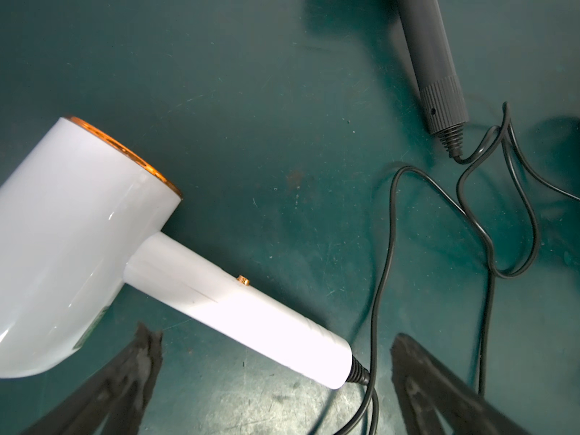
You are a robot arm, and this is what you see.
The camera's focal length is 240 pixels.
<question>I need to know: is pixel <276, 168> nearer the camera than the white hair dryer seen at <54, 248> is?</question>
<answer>no</answer>
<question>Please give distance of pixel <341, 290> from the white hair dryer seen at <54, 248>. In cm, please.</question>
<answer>Somewhere around 19.5 cm.</answer>
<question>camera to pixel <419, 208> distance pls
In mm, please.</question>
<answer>Depth: 256 mm.</answer>
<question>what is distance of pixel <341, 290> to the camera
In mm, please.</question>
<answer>It's roughly 219 mm from the lens.</answer>
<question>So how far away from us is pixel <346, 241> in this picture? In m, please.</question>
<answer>Pixel <346, 241> sits about 0.226 m away.</answer>
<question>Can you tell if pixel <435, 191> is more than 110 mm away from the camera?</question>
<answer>yes</answer>
